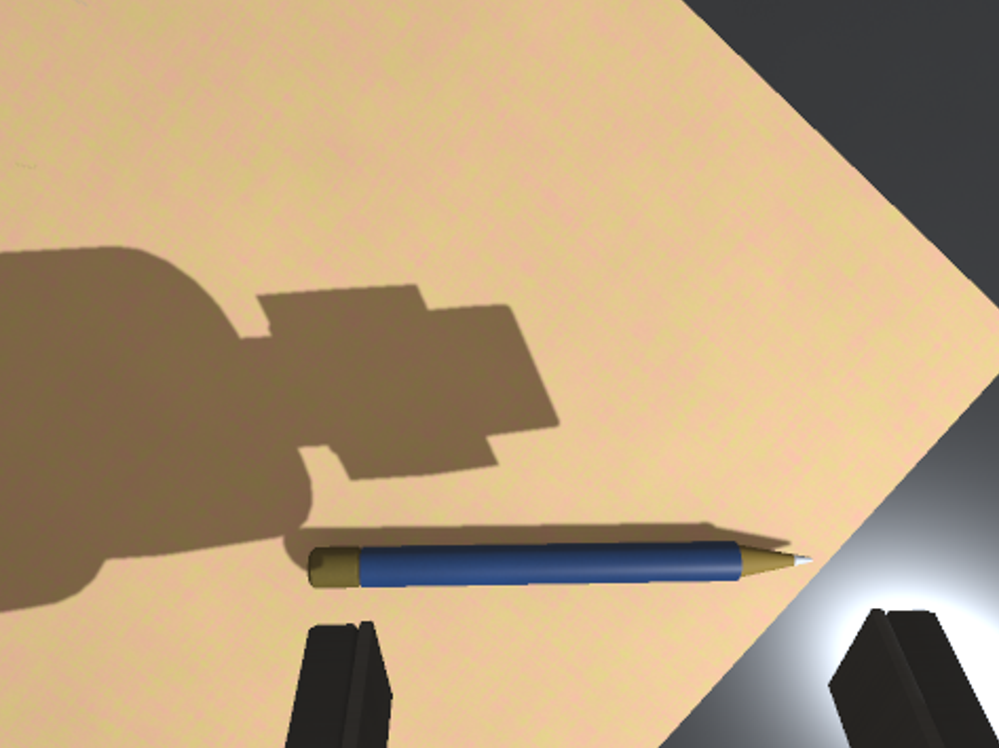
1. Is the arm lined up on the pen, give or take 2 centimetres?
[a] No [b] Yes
[a]
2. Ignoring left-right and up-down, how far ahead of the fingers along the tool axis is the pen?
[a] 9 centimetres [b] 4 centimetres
[b]
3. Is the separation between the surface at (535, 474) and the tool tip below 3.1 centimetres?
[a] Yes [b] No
[b]
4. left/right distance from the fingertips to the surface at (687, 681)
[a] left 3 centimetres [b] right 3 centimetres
[b]
